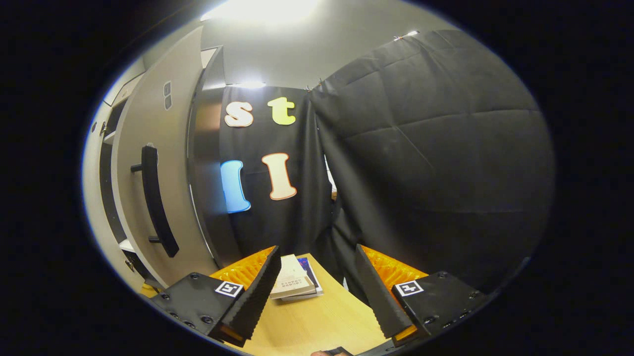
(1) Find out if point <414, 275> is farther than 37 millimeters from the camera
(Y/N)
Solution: Y
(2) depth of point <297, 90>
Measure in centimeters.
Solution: 112.3 centimeters
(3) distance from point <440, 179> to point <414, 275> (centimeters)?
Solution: 53.3 centimeters
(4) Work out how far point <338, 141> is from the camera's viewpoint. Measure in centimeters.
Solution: 93.0 centimeters
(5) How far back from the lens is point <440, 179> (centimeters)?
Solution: 44.6 centimeters
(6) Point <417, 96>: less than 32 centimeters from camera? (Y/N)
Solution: N
